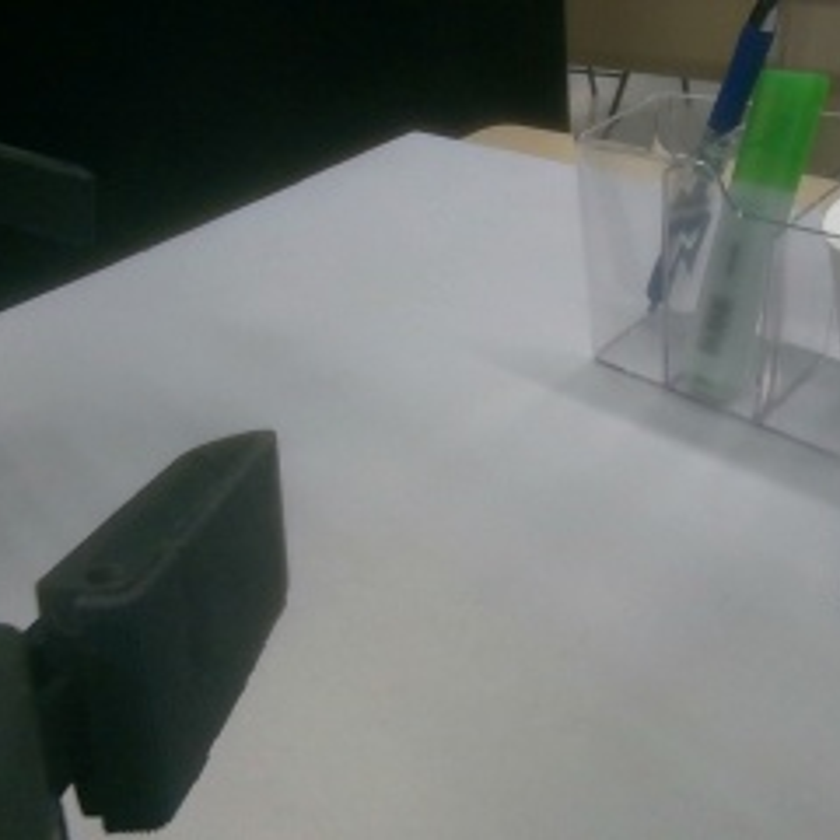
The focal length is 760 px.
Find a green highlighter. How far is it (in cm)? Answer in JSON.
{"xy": [722, 351], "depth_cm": 28.8}
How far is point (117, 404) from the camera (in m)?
0.371
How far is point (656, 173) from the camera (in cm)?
26.6
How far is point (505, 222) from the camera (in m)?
0.479
